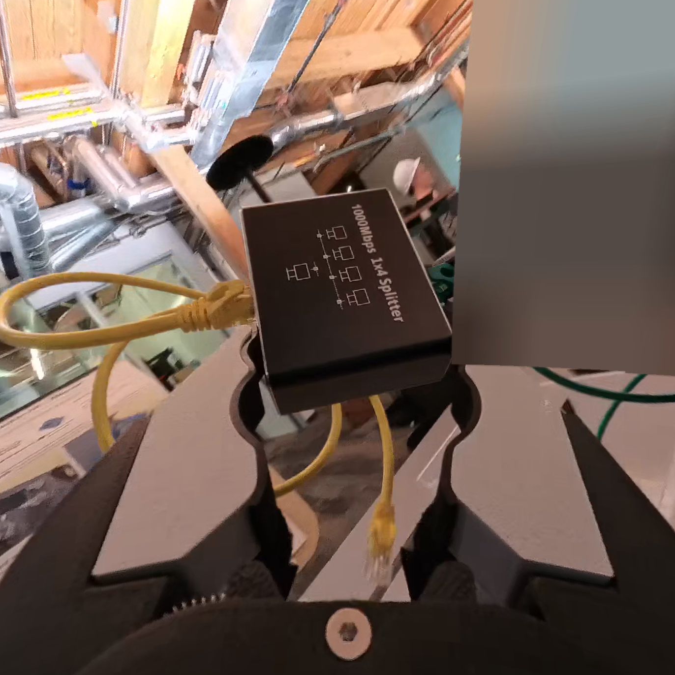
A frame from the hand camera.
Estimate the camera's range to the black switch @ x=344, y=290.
0.14 m
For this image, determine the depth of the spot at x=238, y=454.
0.08 m
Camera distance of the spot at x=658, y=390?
0.49 m
